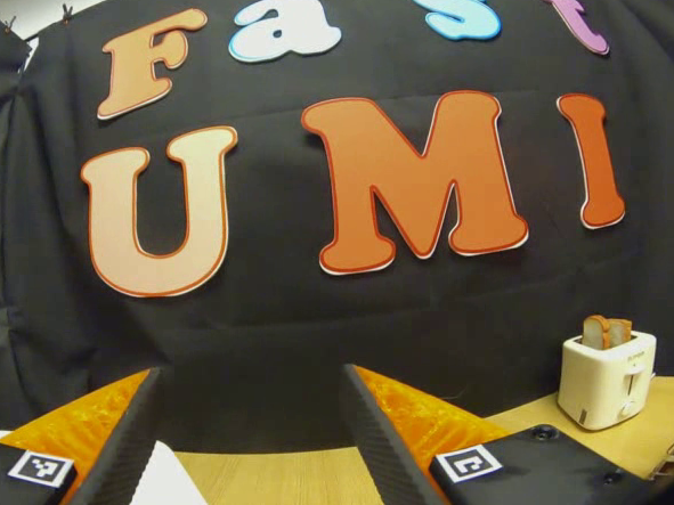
the spot at pixel (67,187) depth value (mm):
637
measured depth of the spot at pixel (148,291) (mm):
561
the spot at pixel (11,108) depth (mm):
671
the spot at pixel (232,489) observed depth (mm):
486
distance from camera to the spot at pixel (188,2) (mm):
702
range the spot at pixel (232,489) to the spot at pixel (420,168) (mm):
680
